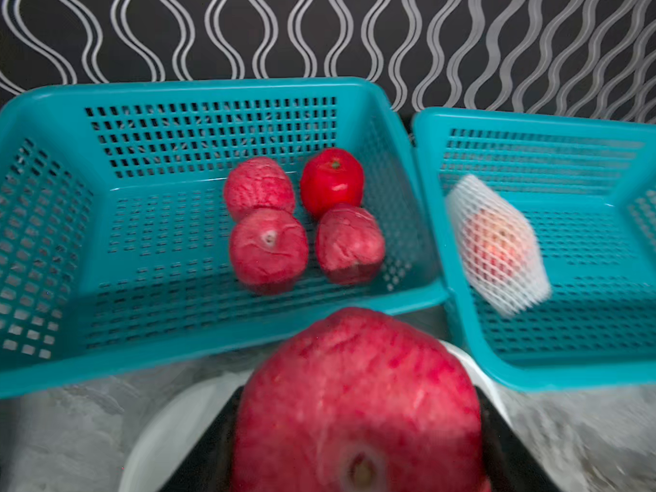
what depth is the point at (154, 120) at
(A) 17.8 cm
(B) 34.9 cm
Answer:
B
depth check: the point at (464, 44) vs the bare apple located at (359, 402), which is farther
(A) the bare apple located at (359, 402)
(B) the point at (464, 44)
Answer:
B
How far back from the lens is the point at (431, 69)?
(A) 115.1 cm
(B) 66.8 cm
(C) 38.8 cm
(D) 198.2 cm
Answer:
C
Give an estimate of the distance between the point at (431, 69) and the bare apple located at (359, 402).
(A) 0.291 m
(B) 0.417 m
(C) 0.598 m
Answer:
B
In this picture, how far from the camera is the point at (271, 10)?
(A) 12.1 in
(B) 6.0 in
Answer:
A
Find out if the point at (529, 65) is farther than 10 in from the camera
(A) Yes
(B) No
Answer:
A
